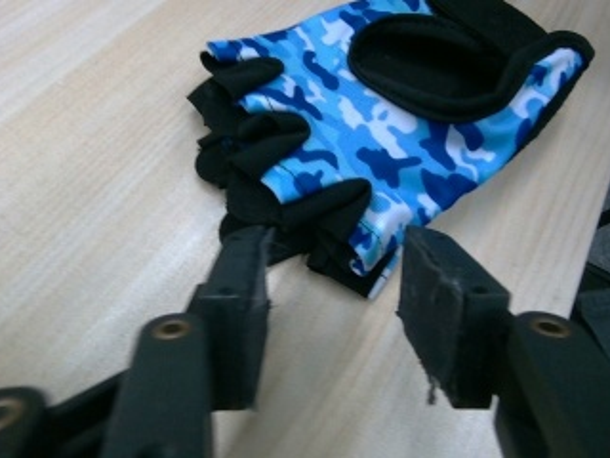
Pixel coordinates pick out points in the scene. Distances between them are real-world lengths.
Prompt: How far does the spot at (x=509, y=107) sit from the spot at (x=549, y=344)?
Response: Roughly 9.1 cm

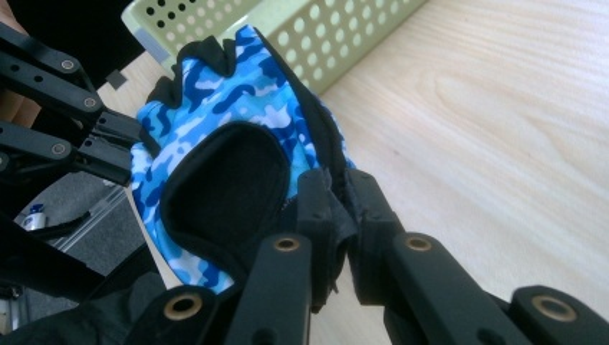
Prompt: How far does the spot at (x=467, y=68) sit from the spot at (x=121, y=227)?
Response: Roughly 128.8 cm

